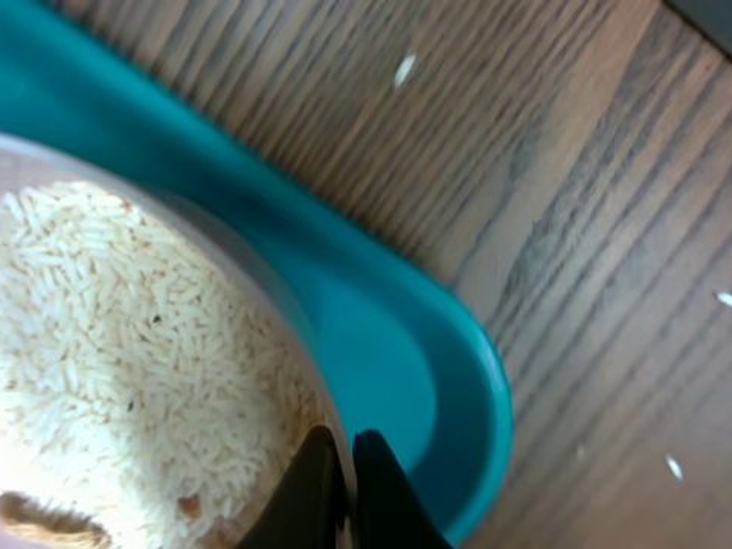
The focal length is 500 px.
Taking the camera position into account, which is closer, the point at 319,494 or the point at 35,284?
the point at 319,494

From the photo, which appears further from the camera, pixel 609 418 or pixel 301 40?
pixel 609 418

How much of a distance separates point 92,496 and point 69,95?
0.09 meters

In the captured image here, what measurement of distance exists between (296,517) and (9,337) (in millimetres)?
85

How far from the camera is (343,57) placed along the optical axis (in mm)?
102

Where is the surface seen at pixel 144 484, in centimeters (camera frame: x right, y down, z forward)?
(-5.3, 5.0, 11.5)

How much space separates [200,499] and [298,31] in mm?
107

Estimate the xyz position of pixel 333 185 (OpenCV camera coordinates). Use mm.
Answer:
(-7, -20, 111)

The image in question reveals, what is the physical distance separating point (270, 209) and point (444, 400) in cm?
6.5

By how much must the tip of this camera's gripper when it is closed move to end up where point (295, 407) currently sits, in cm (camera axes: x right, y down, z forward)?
(-1.1, -0.4, 1.5)

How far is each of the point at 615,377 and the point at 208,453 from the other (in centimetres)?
10.5

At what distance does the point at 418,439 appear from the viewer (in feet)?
0.43

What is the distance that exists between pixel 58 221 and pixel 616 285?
0.13 metres

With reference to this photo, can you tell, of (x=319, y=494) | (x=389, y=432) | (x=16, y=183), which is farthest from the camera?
(x=389, y=432)

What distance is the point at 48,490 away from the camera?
11.4cm

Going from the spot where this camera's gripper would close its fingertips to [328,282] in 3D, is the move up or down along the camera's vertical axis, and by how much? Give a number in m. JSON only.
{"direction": "up", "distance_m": 0.032}

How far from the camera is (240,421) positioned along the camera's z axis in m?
0.11

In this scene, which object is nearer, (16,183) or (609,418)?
(16,183)

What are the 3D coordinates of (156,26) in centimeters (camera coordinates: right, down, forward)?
(-4.3, -5.0, 9.8)

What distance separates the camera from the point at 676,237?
119 mm

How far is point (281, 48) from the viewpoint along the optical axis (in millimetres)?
101

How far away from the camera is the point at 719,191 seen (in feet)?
0.38

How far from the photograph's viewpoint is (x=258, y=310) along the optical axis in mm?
107

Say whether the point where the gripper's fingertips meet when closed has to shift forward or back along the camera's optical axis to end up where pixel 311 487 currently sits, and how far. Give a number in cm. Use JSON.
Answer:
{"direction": "back", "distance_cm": 2.6}

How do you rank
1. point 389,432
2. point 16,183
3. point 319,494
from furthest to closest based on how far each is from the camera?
point 389,432
point 16,183
point 319,494

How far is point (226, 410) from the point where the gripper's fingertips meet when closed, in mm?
32

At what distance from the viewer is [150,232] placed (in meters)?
0.10
